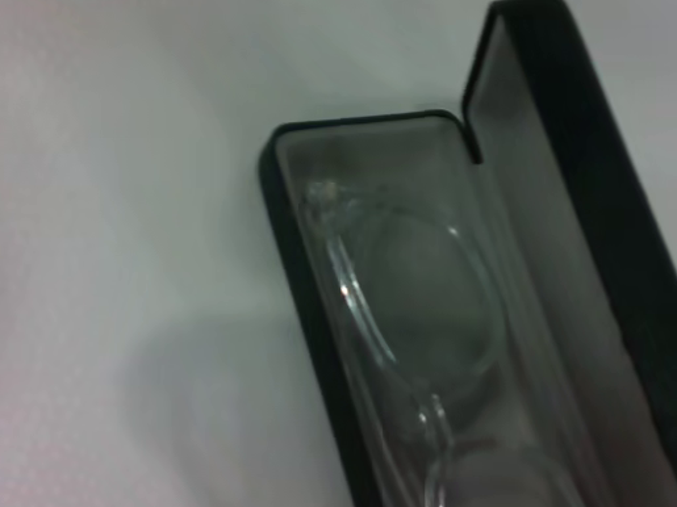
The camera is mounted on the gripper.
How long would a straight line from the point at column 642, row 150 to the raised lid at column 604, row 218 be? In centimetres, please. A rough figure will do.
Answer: Just about 12 centimetres.
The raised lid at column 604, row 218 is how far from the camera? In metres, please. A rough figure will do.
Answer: Somewhere near 0.17 metres.
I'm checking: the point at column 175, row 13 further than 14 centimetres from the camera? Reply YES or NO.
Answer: YES.
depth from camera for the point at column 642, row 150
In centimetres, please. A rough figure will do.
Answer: 28 centimetres or so.
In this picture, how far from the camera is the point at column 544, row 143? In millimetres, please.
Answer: The depth is 184 millimetres.
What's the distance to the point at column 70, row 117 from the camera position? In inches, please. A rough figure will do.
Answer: Close to 8 inches.
